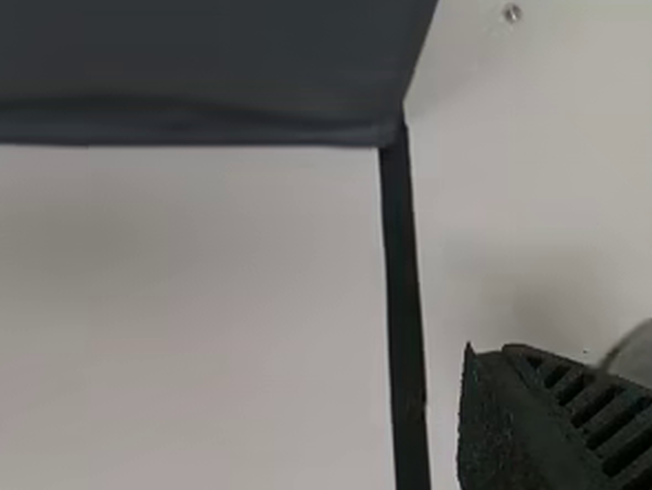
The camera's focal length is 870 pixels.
How far off is the spot at pixel (x=401, y=14) from whoever took this picture (cm)? Number only.
Answer:
44.7
Camera-to-bag at pixel (x=144, y=7) range (cm)? Number only.
Answer:
41.7
Can you tell how far the spot at pixel (x=217, y=56) is from the camera (cm)? Number only.
Answer:
45.5
What is the distance between the camera and the spot at pixel (x=268, y=164) (cm)? Number only.
Answer:
52.2
